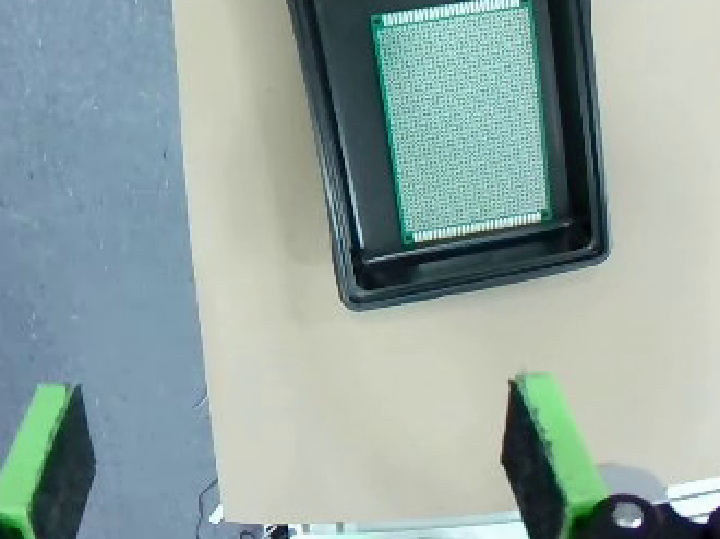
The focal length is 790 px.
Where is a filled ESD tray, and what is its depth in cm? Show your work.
Pixel: (319, 36)
Edges: (313, 117), (592, 65)
Span in the image = sqrt((592 - 313)^2 + (117 - 65)^2) = 284 px
True span: about 13.3 cm
Depth = focal length * true span / span in the image = 790 * 13.3 / 284 = 37.0 cm
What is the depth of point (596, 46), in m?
0.376
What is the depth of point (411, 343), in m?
0.424
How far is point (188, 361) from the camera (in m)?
1.441
